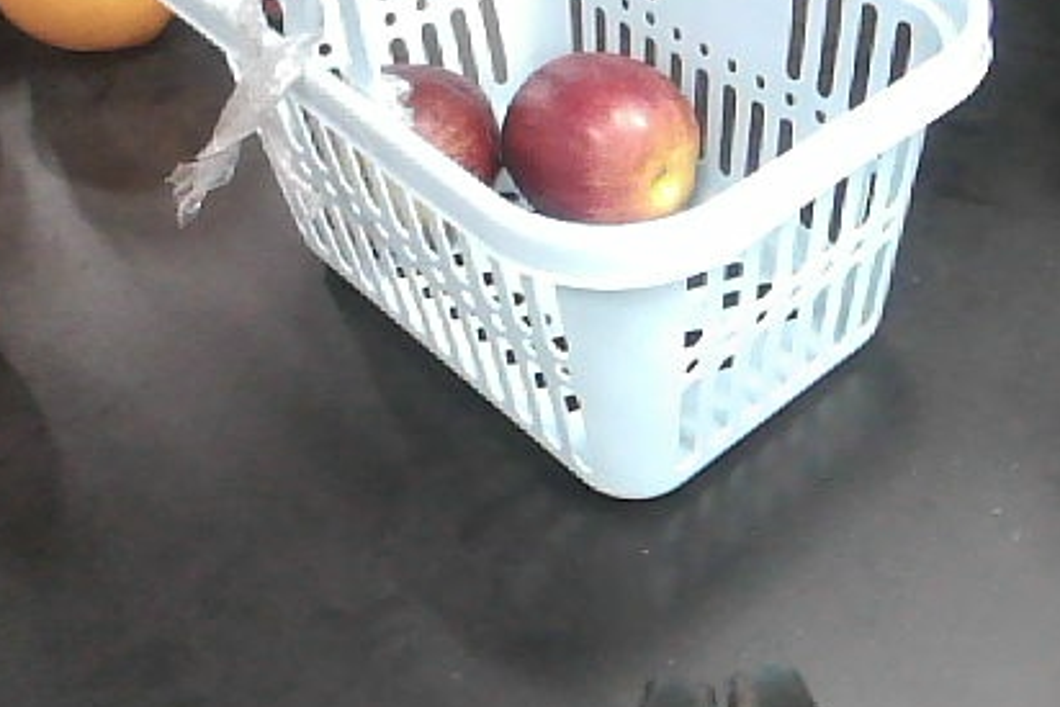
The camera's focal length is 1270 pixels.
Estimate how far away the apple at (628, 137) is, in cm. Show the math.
Actual span ≈ 8.0 cm
Opposite edges: (502, 137), (698, 137)
Apparent span = 698 − 502 = 196 px
Distance = focal length × actual span ÷ apparent span = 1270 × 8.0 ÷ 196 = 51.8 cm
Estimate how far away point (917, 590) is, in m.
0.45
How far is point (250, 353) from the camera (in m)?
0.51
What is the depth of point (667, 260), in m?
0.35
